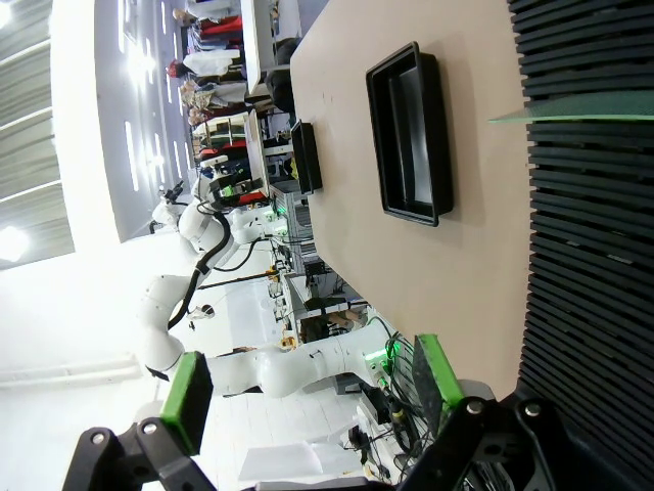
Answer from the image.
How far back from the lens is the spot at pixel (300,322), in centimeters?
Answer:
282.6cm
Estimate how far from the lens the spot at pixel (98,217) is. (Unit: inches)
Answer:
149.3in
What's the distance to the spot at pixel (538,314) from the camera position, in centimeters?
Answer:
25.4cm
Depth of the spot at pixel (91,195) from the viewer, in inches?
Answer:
146.5in
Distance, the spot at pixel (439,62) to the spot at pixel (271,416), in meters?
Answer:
3.765m
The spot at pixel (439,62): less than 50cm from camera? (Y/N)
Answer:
Y
